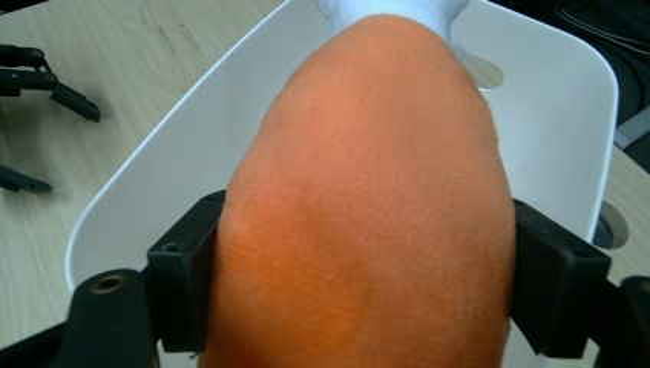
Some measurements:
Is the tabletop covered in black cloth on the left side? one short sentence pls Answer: No, the tabletop on the left is bare, light wood-grain.
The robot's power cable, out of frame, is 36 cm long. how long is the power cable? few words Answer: 36 cm
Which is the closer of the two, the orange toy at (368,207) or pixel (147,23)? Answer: the orange toy at (368,207)
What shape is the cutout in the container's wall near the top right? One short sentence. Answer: It looks like a rounded, elongated slot.
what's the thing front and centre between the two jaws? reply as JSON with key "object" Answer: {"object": "orange fuzzy plush-like item"}
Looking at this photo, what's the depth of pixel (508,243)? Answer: 7.0 centimetres
